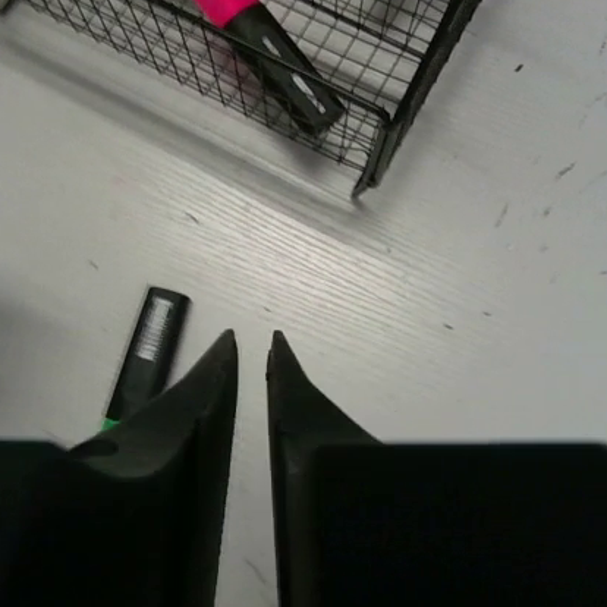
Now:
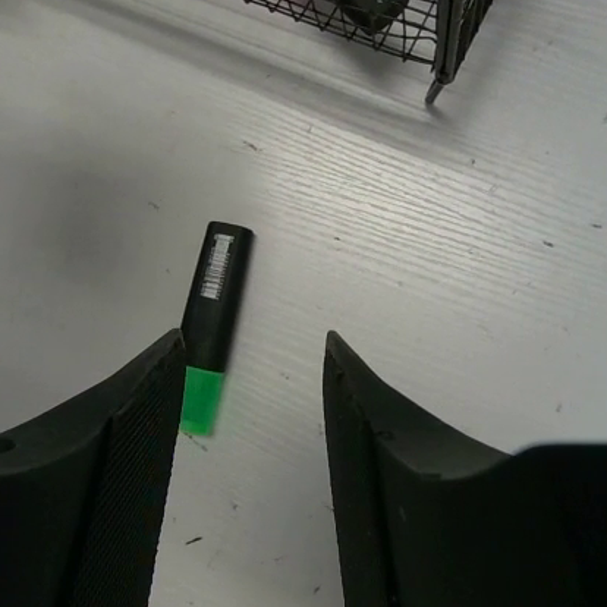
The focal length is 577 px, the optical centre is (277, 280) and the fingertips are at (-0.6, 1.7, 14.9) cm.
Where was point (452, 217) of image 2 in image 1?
[369, 298]
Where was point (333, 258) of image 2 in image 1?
[263, 327]
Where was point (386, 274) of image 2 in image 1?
[309, 345]
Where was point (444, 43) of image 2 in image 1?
[376, 160]
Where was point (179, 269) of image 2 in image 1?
[116, 328]
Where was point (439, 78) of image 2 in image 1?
[367, 182]
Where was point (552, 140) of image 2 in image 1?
[454, 238]
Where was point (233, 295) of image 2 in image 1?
[168, 357]
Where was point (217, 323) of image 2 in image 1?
[151, 383]
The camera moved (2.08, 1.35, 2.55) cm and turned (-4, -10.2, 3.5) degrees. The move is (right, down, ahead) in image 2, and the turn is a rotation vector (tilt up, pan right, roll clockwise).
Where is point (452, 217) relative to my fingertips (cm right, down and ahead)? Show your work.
Same point in image 1: (369, 298)
Lens distortion: small
Without the rotation = (369, 298) rotated by (4, 10.2, -3.5) degrees = (478, 248)
Shift in y = 248 - 217 = 31 px
Pixels from centre = 248 - 280 = -32 px
Depth = (focal length × move down - pixels from centre × move ahead) / shift = (577 × 1.35 - (-32) × 2.55) / 31 = (778.95 - (-81.6)) / 31 = 860.55 / 31 = 27.8 cm
Right of the camera = (x - centre x) × depth / focal length = (452 - 277) × 27.8 / 577 = 8.4 cm
Down from the camera = (y - centre y) × depth / focal length = (217 - 280) × 27.8 / 577 = -3.0 cm
From the fingertips = (right, down, depth) - fingertips = (8.4, -3.0, 27.8) - (-0.6, 1.7, 14.9) = (9.0, -4.7, 12.9) cm
Is that point where the fingertips would close? no
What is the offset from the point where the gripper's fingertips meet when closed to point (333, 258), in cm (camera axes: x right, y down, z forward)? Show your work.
Same point in image 1: (263, 327)
Lens distortion: small
Without the rotation = (263, 327) rotated by (4, 10.2, -3.5) degrees = (368, 284)
Shift in x = 368 - 333 = 35 px
Pixels from centre = 368 - 277 = 91 px
Depth = (focal length × move right - pixels from centre × move ahead) / shift = (577 × 2.08 - 91 × 2.55) / 35 = (1200.16 - 232.05) / 35 = 968.11 / 35 = 27.7 cm
Right of the camera = (x - centre x) × depth / focal length = (333 - 277) × 27.7 / 577 = 2.7 cm
Down from the camera = (y - centre y) × depth / focal length = (258 - 280) × 27.7 / 577 = -1.1 cm
From the fingertips = (right, down, depth) - fingertips = (2.7, -1.1, 27.7) - (-0.6, 1.7, 14.9) = (3.3, -2.8, 12.8) cm
Is that point where the fingertips would close? no
